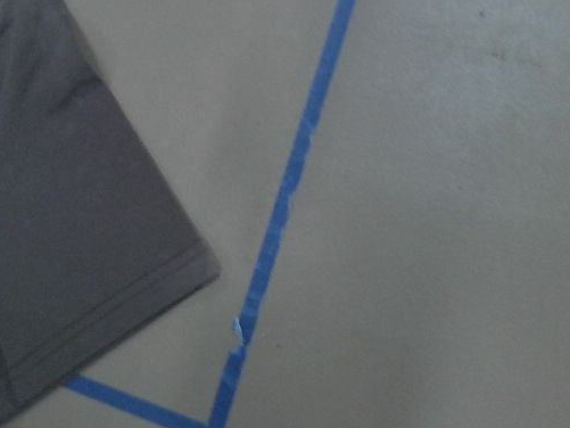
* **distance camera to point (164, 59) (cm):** 31.7
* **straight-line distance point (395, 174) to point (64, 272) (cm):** 20.1
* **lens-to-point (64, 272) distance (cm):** 31.1
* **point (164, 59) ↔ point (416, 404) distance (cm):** 24.3
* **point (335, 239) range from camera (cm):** 29.2
